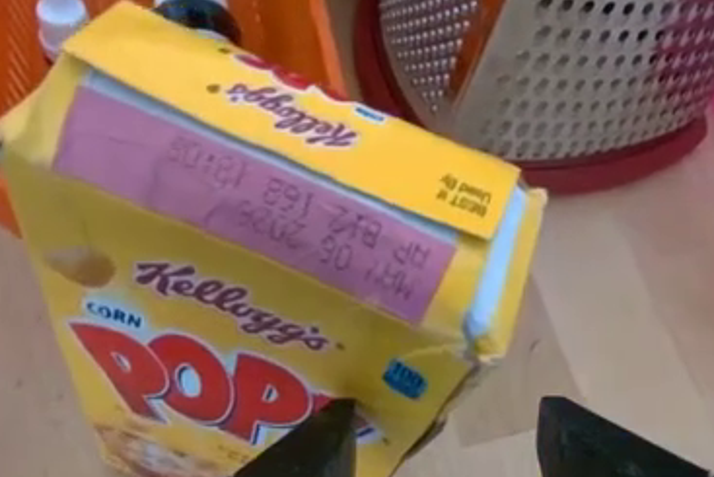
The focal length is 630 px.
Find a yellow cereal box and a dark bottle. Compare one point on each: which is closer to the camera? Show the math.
Yellow cereal box: at (279, 244), depth: about 8.5 cm
Dark bottle: at (193, 2), depth: about 21.7 cm
Comparison: 8.5 < 21.7
Closer to the camera: yellow cereal box
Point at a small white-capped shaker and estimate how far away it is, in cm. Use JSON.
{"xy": [63, 18], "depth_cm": 18.8}
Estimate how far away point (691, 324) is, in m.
0.246
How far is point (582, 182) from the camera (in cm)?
25.6
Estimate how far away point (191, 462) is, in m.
0.154
